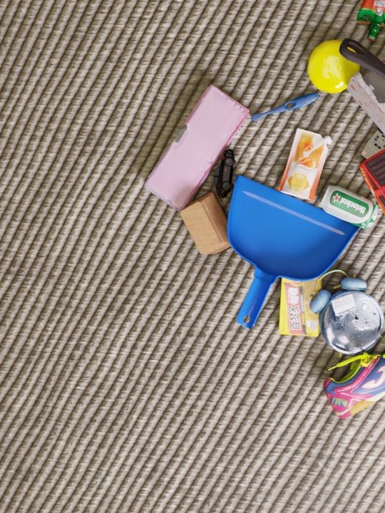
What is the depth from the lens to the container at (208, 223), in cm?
121.4
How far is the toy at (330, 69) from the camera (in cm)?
117.3
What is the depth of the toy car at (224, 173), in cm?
121.7
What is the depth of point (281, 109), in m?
1.197
